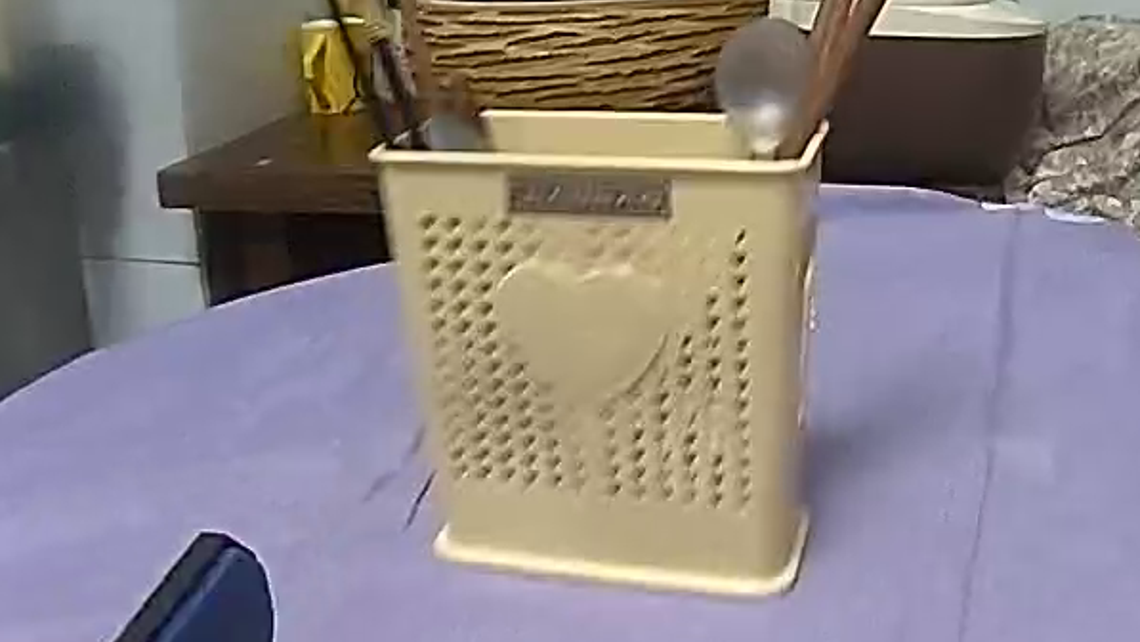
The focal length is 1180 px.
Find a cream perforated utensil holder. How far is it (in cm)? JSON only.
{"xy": [604, 287], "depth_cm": 36.3}
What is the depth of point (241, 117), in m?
1.196
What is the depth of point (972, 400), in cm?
53.3
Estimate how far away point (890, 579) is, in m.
0.398
